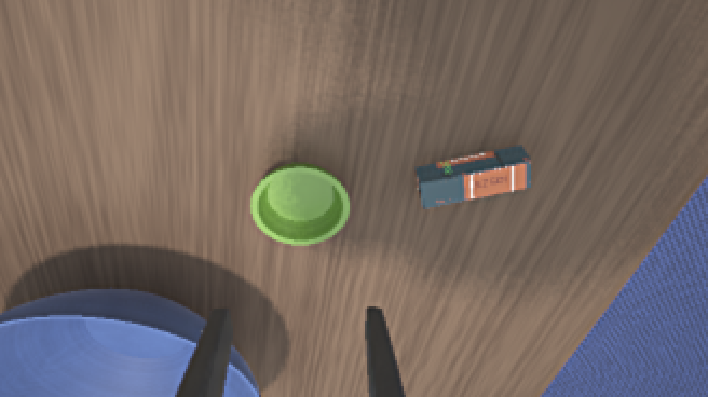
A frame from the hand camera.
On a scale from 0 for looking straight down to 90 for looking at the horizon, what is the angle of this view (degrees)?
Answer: 37 degrees.
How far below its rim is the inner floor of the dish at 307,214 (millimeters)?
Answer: 11 millimetres.
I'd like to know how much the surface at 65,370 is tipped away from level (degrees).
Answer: 42 degrees.
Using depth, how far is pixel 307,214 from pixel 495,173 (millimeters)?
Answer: 99 millimetres.
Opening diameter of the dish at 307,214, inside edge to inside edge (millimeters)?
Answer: 44 millimetres.
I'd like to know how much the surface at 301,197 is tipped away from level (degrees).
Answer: 0 degrees.
